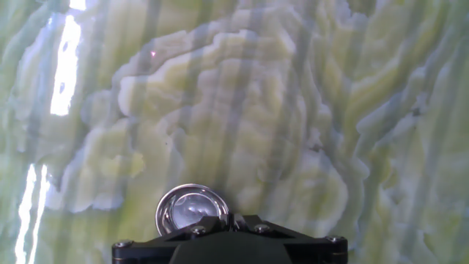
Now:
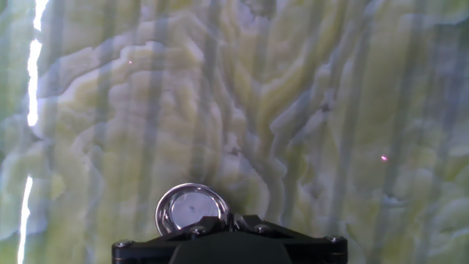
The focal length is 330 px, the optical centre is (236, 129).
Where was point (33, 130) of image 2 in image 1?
[120, 107]
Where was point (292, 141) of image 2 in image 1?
[377, 143]
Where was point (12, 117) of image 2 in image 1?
[100, 92]
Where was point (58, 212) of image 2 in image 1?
[135, 190]
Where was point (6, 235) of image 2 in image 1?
[82, 208]
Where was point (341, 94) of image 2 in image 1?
[434, 98]
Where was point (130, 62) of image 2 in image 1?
[222, 49]
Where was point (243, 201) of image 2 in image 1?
[320, 200]
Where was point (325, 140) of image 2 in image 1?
[412, 145]
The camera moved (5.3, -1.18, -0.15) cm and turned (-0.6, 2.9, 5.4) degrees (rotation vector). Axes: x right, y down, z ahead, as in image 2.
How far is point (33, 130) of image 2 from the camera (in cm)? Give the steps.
In image 1: (120, 107)
Lens distortion: small
Corrected for the turn = (120, 107) rotated by (0.6, -2.9, -5.4) degrees = (99, 115)
Shift in x = 99 − 33 = 66 px
Pixels from centre = 99 − 236 = -137 px
Depth = (focal length × move right − pixels from centre × move ahead) / shift = (330 × 5.3 − (-137) × (-0.15)) / 66 = (1749 − 20.55) / 66 = 1728.45 / 66 = 26.2 cm
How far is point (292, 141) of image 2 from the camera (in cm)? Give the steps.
In image 1: (377, 143)
Lens distortion: small
Corrected for the turn = (377, 143) rotated by (0.6, -2.9, -5.4) degrees = (358, 127)
Shift in x = 358 − 292 = 66 px
Pixels from centre = 358 − 236 = 122 px
Depth = (focal length × move right − pixels from centre × move ahead) / shift = (330 × 5.3 − 122 × (-0.15)) / 66 = (1749 − (-18.3)) / 66 = 1767.3 / 66 = 26.8 cm
